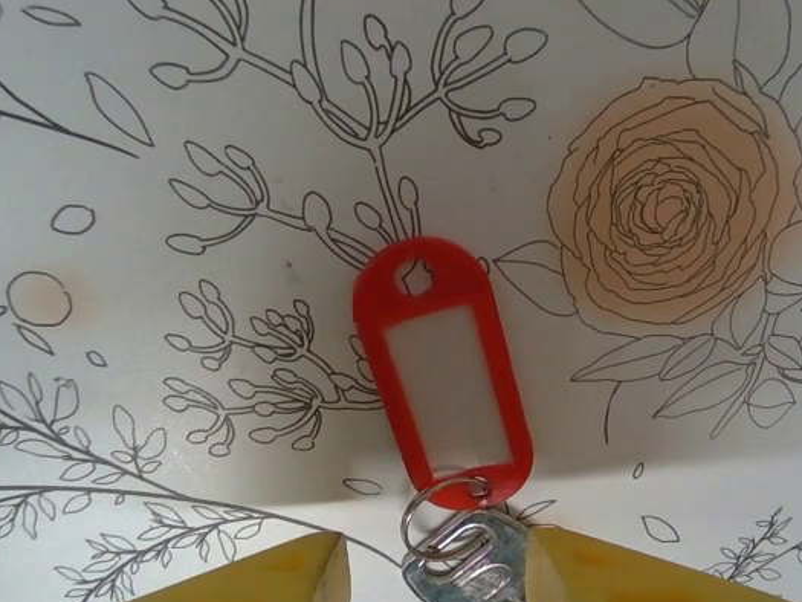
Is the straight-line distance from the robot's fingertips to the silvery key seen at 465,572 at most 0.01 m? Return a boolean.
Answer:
False
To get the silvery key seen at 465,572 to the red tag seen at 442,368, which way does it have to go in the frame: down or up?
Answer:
up
